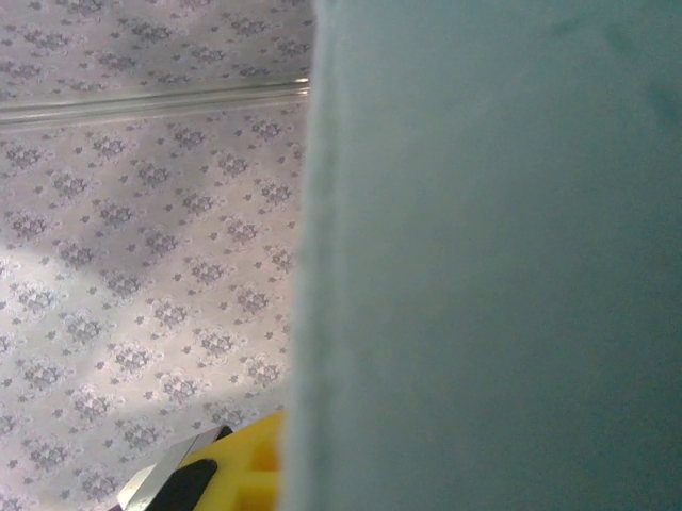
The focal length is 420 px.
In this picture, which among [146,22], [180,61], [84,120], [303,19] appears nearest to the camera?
[146,22]

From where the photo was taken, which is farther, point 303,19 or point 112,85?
point 112,85

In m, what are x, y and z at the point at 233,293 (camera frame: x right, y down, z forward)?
(-0.176, 0.061, 0.676)

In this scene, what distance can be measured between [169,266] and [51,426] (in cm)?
28.6

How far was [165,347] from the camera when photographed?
64.9 cm

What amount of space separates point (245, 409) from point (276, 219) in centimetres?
31.0

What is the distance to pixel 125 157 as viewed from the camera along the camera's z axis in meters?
0.683

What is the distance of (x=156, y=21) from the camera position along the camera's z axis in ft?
1.777

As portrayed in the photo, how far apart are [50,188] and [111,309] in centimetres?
21.9

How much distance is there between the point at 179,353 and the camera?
2.132 feet

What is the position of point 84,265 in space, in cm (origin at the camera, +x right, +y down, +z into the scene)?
(-40.6, 1.5, 65.0)

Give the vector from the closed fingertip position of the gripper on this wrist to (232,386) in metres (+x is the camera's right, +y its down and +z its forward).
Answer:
(-0.174, 0.171, 0.560)

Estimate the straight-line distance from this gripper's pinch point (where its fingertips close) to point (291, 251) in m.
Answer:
0.614

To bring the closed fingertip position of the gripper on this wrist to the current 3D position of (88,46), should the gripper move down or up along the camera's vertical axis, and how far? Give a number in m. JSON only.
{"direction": "up", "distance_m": 0.323}

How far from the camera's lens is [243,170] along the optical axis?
0.708 m

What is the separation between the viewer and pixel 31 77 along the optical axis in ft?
1.975

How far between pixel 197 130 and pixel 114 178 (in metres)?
0.156

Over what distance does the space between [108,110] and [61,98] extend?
6.7 cm

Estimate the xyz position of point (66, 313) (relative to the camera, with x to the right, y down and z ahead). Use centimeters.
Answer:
(-42.5, 8.9, 63.6)

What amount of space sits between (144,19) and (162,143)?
0.670 ft

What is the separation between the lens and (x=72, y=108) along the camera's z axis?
0.668 metres

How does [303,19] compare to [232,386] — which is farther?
[232,386]

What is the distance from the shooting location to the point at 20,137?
0.665 metres

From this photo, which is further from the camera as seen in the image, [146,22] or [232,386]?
[232,386]

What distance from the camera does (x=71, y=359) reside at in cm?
62.7

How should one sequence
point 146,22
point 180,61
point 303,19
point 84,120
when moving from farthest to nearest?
1. point 84,120
2. point 180,61
3. point 303,19
4. point 146,22
